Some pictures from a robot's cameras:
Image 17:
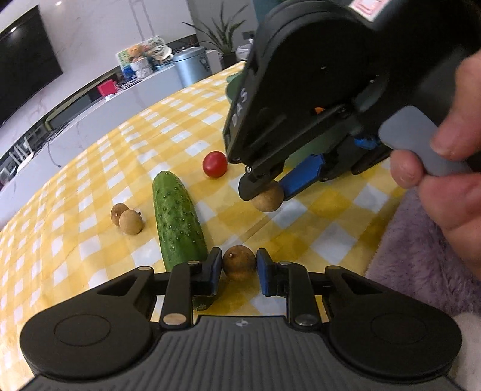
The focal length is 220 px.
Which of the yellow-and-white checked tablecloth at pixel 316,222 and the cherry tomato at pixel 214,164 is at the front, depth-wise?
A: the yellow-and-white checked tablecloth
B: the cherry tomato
A
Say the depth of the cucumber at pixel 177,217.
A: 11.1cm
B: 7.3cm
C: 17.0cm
C
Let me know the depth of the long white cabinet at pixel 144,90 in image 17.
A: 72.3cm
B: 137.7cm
B
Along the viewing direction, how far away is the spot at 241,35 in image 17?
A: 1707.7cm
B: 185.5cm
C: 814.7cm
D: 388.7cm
B
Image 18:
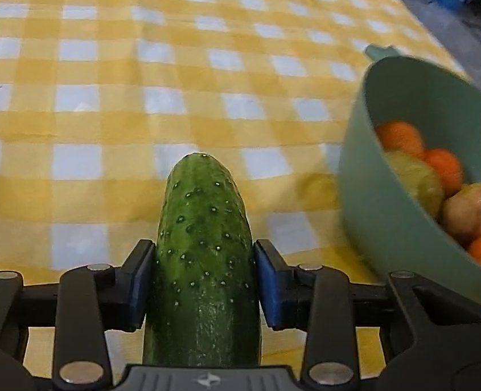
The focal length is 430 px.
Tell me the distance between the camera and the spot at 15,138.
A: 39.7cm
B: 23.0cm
B
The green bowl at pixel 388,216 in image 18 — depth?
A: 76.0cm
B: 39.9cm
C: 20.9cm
C
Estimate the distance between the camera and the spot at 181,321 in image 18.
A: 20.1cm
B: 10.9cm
B
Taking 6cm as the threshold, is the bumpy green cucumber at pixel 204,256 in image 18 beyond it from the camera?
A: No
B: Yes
B
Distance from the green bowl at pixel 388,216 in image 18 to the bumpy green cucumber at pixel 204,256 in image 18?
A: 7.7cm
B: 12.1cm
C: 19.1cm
B
